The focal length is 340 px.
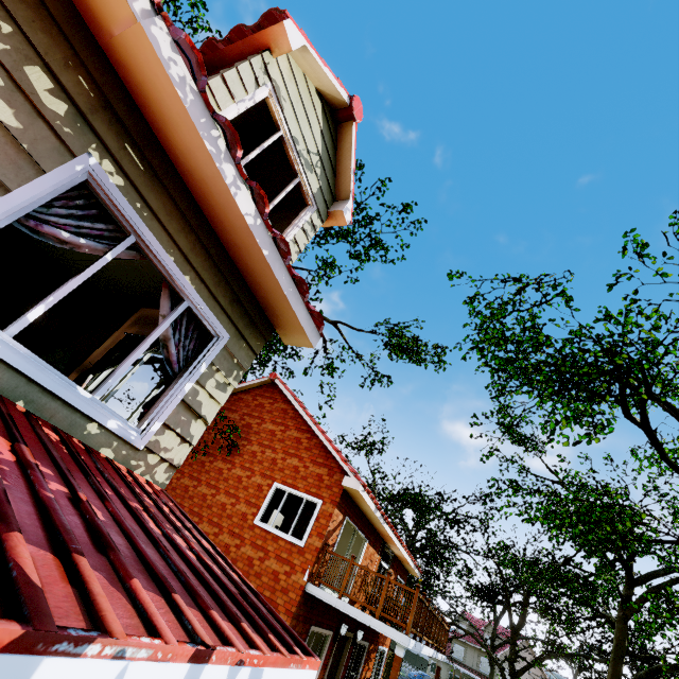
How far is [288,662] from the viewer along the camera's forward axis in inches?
69.4

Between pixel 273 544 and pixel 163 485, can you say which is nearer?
pixel 163 485

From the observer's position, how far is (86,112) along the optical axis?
8.04 ft

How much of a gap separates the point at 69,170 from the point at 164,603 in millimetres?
2757

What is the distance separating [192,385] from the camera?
11.4 ft

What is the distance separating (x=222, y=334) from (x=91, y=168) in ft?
5.92

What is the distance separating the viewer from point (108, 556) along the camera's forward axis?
4.49 feet

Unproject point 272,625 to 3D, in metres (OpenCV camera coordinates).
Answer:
(-0.41, 1.72, 2.04)

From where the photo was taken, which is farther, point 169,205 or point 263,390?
point 263,390

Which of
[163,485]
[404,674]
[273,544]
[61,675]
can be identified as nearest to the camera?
[61,675]

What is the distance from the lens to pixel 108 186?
8.60ft

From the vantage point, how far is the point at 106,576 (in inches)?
49.2

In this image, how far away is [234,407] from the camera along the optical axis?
590 inches

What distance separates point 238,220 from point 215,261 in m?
0.55

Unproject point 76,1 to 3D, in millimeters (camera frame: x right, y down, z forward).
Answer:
(-1793, -2307, 2318)

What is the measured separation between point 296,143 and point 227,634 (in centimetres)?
489

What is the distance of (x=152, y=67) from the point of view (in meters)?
2.45

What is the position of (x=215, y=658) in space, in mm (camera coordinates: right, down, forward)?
(-474, 1222, 1301)

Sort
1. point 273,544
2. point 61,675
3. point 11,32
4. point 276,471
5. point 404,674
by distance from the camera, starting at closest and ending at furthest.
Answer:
1. point 61,675
2. point 11,32
3. point 273,544
4. point 276,471
5. point 404,674

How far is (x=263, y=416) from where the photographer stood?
14156 millimetres

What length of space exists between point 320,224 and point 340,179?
85 cm

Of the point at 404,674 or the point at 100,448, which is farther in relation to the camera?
the point at 404,674

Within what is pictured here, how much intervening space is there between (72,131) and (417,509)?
29.4 meters
